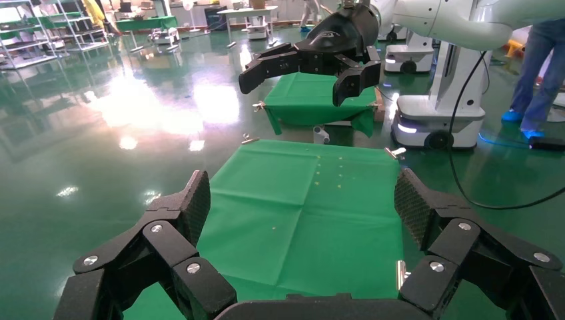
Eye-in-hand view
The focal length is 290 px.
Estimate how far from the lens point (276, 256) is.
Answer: About 60.6 centimetres from the camera.
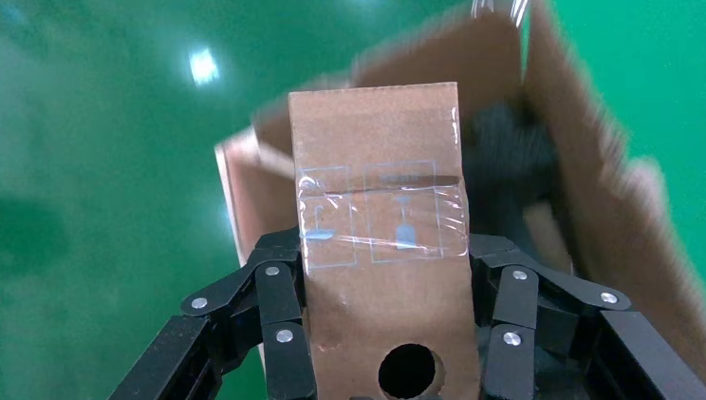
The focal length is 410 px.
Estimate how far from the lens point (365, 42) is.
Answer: About 47.7 centimetres from the camera.
